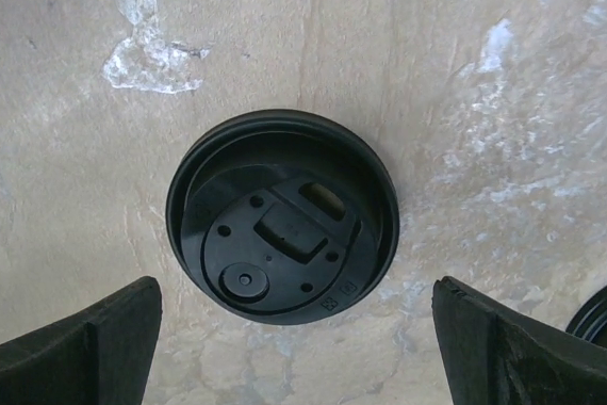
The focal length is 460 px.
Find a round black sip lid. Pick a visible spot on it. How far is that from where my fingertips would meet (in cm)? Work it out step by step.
Where the fingertips would meet: pixel (296, 286), depth ≈ 15.0 cm
Round black sip lid: pixel (284, 209), depth ≈ 16.1 cm
Forward = object depth − fingertip depth = 16.1 − 15.0 = 1.1 cm
Right of the fingertips ≈ -0.4 cm
Down from the fingertips ≈ -2.5 cm
Total distance = √(forward² + right² + down²) = √(1.1² + (-0.4)² + (-2.5)²) = 2.8 cm
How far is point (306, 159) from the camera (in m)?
0.15
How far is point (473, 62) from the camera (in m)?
0.15
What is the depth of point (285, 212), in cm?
16.1
